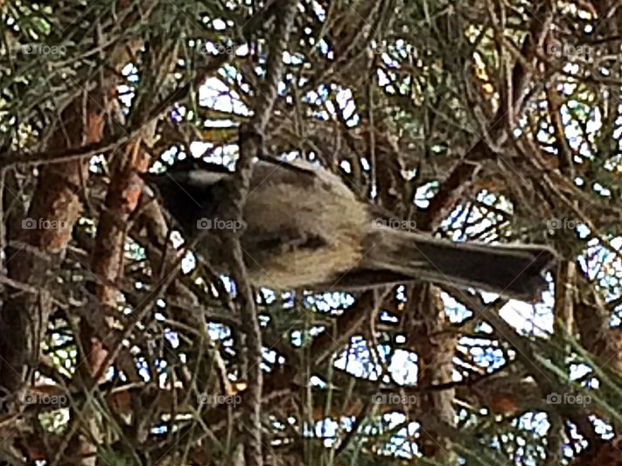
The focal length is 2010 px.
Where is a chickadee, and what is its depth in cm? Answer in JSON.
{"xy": [335, 236], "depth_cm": 63.4}
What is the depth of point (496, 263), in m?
0.60
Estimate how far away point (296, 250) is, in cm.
62.9
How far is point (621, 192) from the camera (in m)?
0.66
